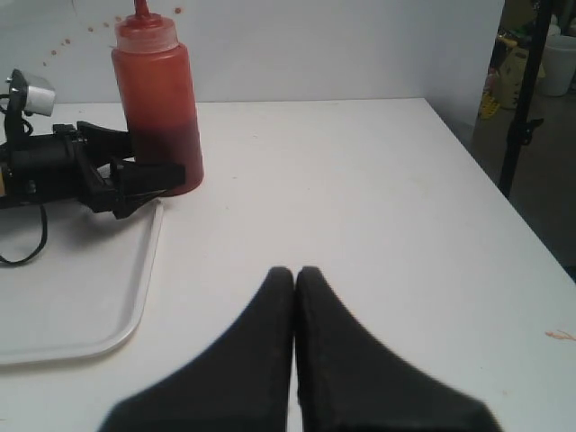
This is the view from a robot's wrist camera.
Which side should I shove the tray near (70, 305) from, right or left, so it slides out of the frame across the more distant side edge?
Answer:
left
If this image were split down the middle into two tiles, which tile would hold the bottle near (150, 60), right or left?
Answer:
left
